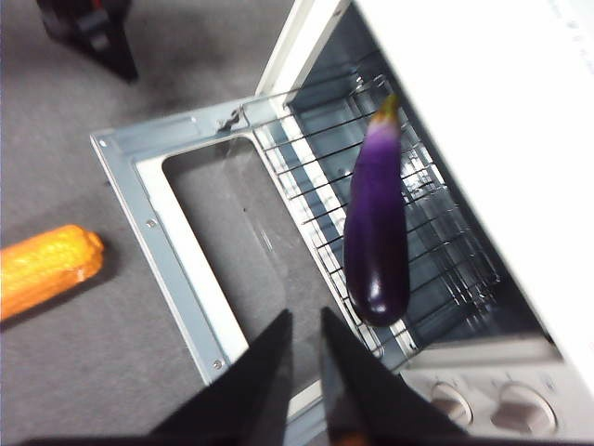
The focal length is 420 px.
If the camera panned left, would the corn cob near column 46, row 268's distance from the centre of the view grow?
No.

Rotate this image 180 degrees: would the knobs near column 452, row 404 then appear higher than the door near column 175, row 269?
Yes.

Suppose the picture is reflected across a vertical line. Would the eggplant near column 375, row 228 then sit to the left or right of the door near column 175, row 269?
Left.

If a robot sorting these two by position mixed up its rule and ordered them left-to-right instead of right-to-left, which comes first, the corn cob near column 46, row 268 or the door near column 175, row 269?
The corn cob.

